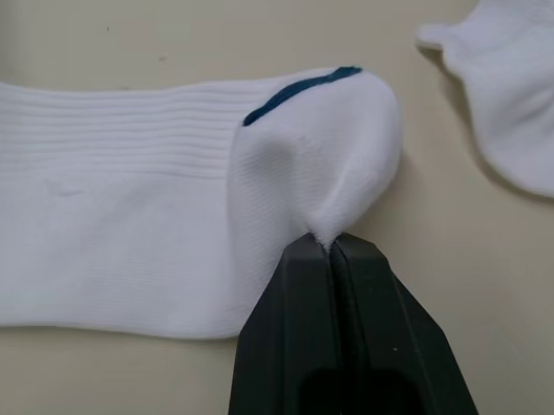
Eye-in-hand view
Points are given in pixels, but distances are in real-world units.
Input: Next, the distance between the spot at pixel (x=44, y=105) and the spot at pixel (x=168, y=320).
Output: 10.1cm.
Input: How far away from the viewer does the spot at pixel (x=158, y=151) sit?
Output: 14.4cm.
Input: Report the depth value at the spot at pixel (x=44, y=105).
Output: 15.7cm.
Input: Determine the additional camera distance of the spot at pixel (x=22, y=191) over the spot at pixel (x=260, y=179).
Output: 3.6cm.
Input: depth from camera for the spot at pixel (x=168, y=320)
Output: 11.4cm.
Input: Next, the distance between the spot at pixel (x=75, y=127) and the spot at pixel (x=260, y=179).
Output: 8.9cm.
